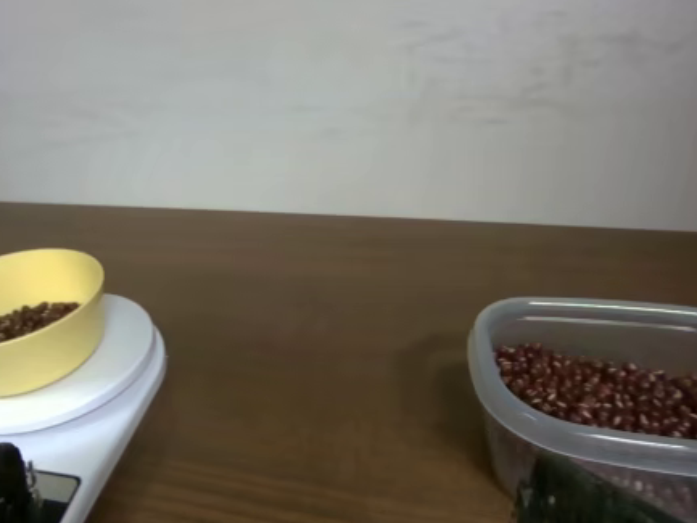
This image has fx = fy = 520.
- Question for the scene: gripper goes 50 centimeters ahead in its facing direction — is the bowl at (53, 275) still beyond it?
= no
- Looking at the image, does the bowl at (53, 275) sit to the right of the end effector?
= no
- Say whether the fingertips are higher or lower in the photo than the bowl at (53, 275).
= lower
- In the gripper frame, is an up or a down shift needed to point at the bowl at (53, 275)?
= down
